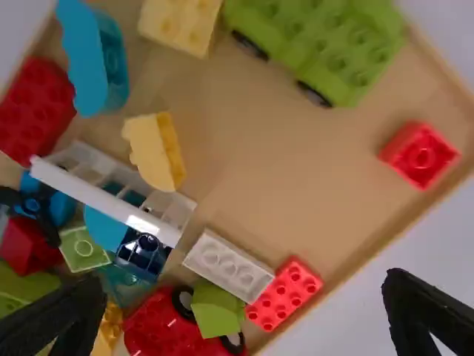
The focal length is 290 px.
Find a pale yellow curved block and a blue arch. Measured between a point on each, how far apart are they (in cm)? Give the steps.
Pale yellow curved block: at (156, 150), depth ≈ 17.3 cm
Blue arch: at (95, 58), depth ≈ 15.6 cm
Gap across the image ≈ 5.6 cm
Depth gap = 17.3 - 15.6 = 1.7 cm
Distance = sqrt(gap across the image^2 + depth gap^2) = sqrt(5.6^2 + 1.7^2) = 5.9 cm
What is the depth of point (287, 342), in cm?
25.3
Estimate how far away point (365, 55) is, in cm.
15.9
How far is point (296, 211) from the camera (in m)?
0.212
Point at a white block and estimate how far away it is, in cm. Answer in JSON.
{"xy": [229, 265], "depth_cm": 21.0}
